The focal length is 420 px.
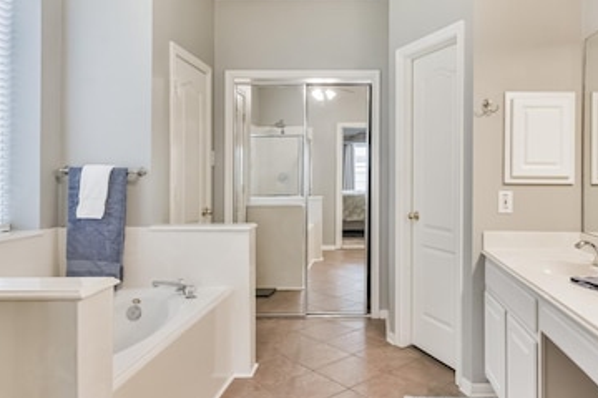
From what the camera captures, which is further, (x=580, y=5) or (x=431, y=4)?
(x=431, y=4)

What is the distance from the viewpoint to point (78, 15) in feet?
8.91

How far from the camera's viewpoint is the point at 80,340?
1372 mm

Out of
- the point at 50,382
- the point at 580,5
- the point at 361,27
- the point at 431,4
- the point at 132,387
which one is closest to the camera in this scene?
the point at 50,382

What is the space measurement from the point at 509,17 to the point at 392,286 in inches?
74.9

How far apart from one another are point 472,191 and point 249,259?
1400 mm

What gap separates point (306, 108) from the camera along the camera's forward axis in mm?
3649

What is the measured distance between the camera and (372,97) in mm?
3467

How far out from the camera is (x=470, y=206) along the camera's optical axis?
7.31 ft

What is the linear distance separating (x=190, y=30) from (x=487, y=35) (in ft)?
6.90

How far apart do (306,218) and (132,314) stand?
5.19 ft

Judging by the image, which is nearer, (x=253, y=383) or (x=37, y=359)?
(x=37, y=359)

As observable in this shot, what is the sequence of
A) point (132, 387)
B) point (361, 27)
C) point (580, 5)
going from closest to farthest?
1. point (132, 387)
2. point (580, 5)
3. point (361, 27)

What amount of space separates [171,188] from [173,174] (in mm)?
90

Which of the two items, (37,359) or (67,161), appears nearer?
(37,359)

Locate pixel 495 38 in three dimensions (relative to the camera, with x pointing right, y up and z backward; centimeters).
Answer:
(109, 89, -211)

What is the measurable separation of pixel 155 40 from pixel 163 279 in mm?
1458

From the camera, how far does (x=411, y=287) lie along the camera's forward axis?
9.37ft

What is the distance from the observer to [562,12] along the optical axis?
6.68ft

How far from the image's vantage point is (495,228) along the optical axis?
85.8 inches

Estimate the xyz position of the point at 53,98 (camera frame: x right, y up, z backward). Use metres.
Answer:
(-1.38, 0.60, -2.70)

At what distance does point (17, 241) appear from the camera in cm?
252

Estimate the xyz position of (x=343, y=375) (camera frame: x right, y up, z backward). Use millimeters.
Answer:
(300, -1077, -2604)
